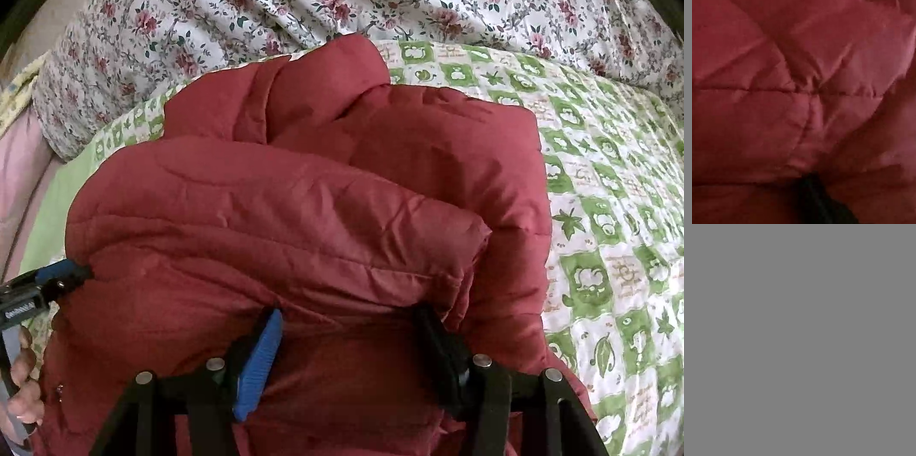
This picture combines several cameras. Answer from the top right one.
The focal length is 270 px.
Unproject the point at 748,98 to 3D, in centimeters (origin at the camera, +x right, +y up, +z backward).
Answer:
(-2.3, 0.6, -10.7)

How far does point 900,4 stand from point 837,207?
0.258 meters

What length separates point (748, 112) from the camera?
0.106 metres

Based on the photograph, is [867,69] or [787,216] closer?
[787,216]

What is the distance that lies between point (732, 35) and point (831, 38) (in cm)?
4.8

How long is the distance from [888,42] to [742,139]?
9.6 cm

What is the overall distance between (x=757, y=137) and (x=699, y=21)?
6.4 cm

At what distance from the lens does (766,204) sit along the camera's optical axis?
4.28 inches

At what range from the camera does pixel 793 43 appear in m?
0.120

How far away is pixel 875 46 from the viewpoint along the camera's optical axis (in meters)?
0.136

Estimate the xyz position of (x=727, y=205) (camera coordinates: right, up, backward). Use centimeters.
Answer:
(-3.1, -4.0, -10.5)

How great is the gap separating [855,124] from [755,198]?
57mm

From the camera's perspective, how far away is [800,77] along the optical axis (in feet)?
0.383

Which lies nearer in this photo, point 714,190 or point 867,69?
point 714,190

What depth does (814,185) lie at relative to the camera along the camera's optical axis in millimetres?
107

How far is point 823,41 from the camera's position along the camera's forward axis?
12.5 cm

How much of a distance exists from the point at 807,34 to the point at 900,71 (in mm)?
58

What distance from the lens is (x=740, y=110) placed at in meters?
0.105

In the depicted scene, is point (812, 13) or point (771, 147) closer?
point (771, 147)

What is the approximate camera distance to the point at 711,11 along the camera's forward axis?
0.121 meters

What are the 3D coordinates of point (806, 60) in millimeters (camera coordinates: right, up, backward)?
(2, 23, -119)
